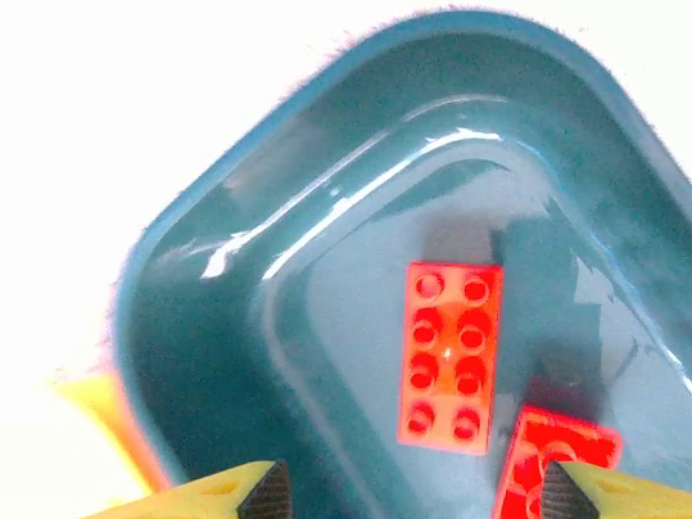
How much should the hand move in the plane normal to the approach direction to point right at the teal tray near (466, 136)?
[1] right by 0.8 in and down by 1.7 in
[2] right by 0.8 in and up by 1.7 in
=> 2
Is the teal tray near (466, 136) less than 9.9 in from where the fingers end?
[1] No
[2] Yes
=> 2
